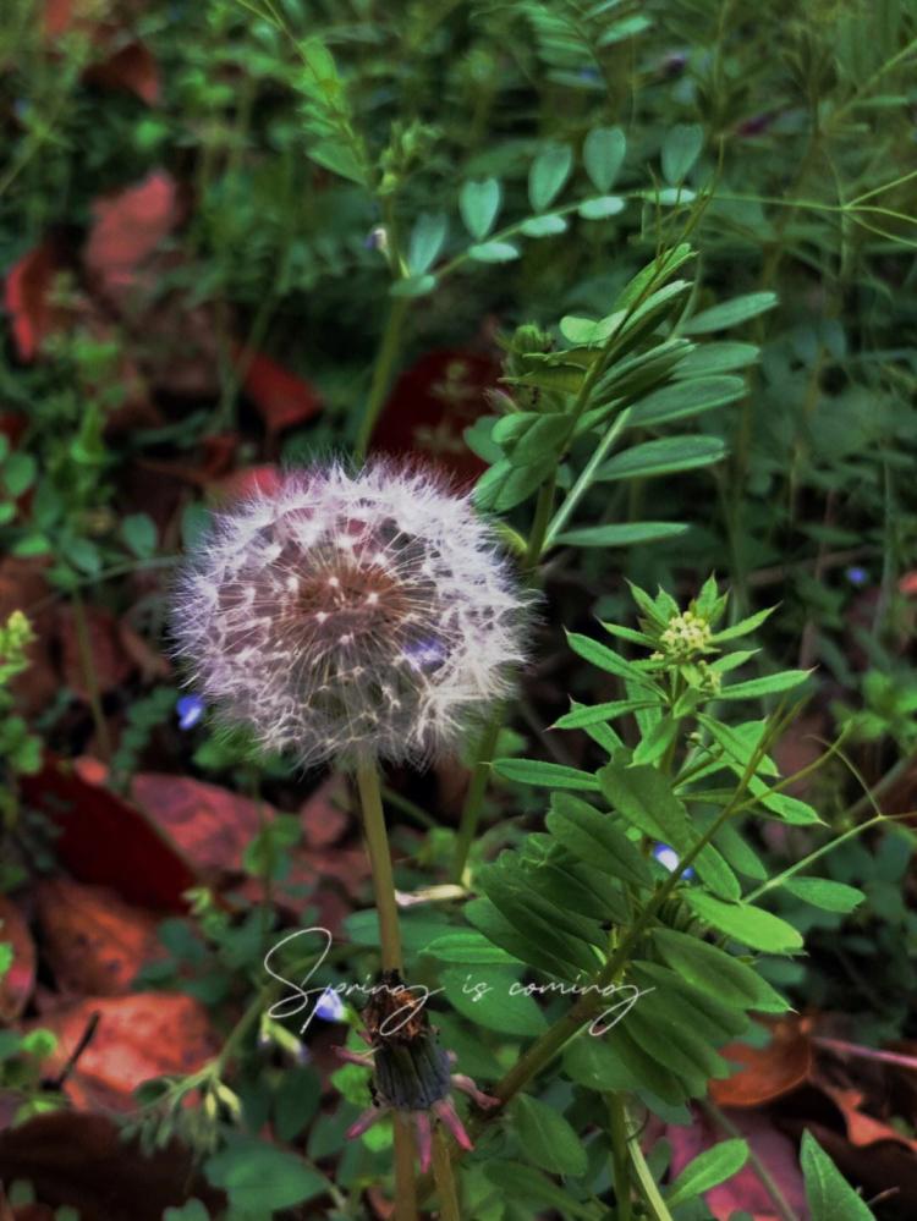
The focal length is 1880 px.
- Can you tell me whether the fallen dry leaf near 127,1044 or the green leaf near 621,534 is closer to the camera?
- The green leaf.
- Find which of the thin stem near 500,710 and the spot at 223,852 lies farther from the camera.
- The spot at 223,852.
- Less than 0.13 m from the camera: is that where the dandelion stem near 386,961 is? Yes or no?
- No.
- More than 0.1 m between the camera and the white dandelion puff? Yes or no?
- Yes.
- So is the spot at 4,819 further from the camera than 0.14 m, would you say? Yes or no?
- Yes.
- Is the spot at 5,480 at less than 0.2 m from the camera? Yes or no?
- No.
